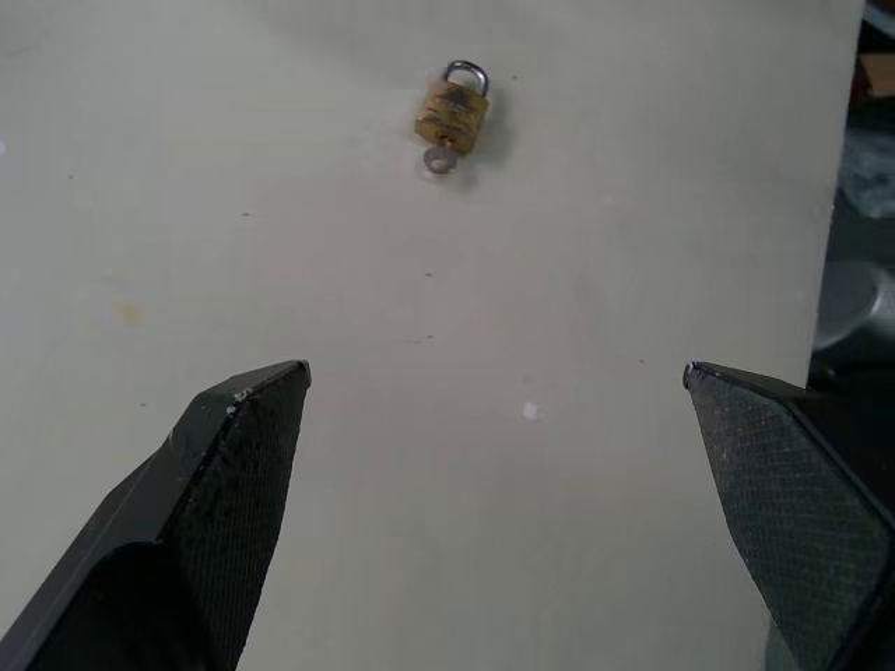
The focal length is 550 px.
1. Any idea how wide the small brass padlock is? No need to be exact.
Approximately 2cm
